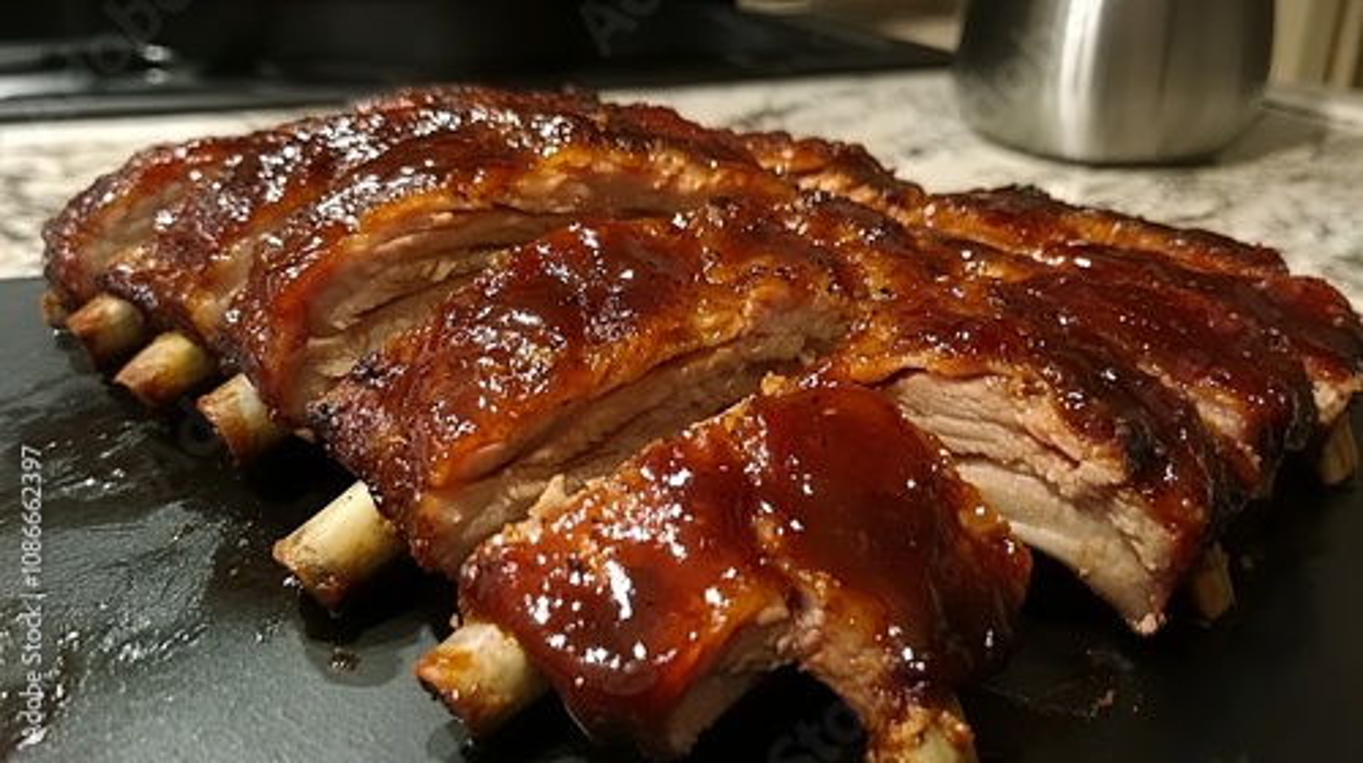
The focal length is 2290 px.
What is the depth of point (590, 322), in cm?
40.3
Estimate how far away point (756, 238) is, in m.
0.431
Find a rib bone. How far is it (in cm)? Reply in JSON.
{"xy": [339, 546], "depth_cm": 40.3}
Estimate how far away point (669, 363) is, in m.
0.407
